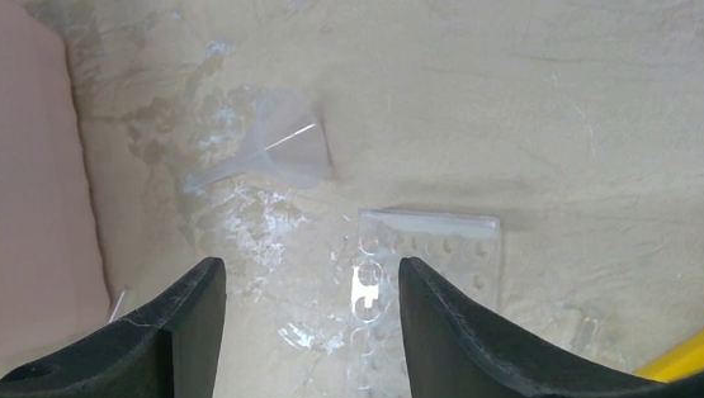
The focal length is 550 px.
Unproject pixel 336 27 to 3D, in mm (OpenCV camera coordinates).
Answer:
(-11, -113, 366)

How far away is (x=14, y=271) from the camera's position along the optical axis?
0.318 meters

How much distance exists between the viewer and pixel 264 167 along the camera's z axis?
0.374 m

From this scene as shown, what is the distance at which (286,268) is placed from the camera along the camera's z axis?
36.3 centimetres

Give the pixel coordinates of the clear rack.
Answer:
(382, 336)

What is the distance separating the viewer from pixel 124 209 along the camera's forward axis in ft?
1.346

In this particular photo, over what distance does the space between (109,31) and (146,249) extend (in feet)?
0.585

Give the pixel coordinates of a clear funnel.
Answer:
[283, 146]

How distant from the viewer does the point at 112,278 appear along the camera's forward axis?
1.342 ft

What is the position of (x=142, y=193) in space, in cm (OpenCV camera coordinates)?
(-15.8, -0.4, 40.6)

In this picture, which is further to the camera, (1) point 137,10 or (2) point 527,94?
(1) point 137,10

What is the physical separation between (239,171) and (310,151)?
0.178 ft

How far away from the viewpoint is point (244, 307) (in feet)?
1.216

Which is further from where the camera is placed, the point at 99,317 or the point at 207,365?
the point at 99,317

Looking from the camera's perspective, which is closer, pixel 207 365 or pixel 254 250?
pixel 207 365

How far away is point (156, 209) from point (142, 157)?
0.042 meters

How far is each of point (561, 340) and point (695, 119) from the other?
0.443 feet

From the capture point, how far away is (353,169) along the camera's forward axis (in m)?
0.354

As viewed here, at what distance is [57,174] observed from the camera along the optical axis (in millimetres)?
386
